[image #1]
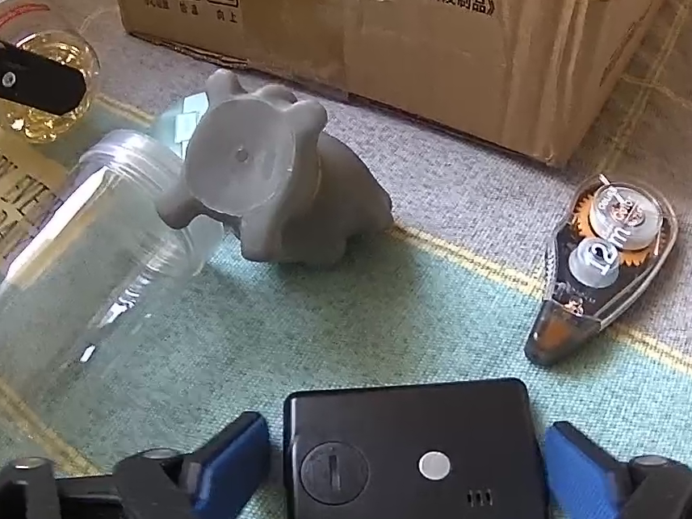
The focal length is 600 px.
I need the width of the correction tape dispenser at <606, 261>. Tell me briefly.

roughly 3.3 cm

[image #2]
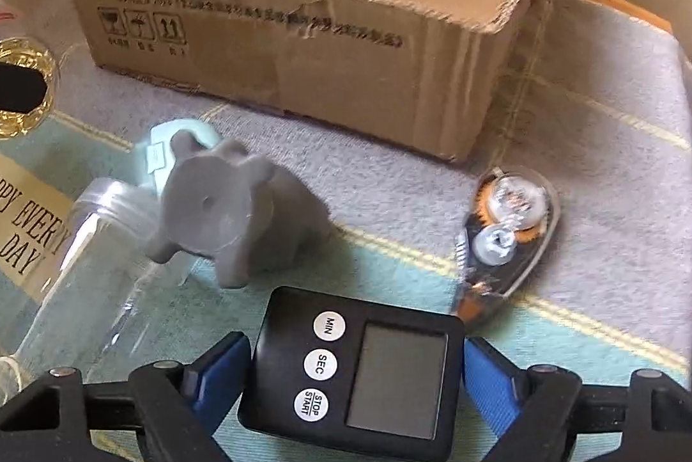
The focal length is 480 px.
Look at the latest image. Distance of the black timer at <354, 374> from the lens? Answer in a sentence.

Its depth is about 13.0 cm.

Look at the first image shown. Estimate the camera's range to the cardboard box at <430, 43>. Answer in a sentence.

It's roughly 20.3 cm from the lens.

